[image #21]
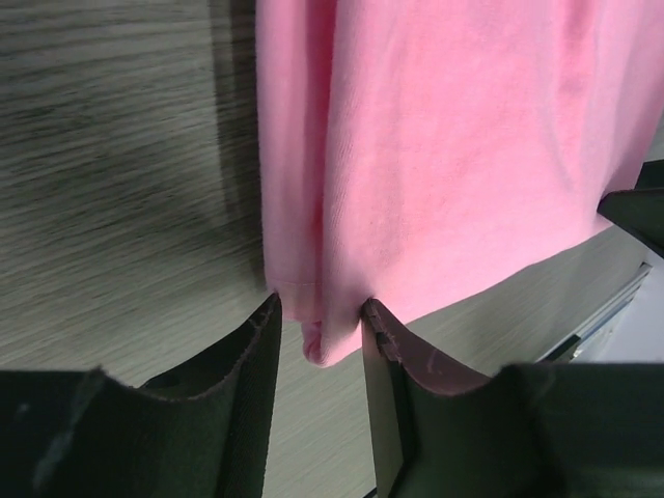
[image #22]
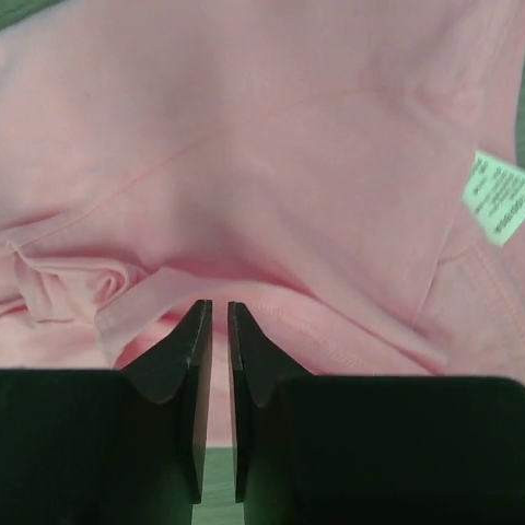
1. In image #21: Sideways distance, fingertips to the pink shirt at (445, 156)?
Right 49mm
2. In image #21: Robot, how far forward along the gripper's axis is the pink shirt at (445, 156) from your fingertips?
52mm
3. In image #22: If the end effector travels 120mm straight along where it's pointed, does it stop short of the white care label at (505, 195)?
No
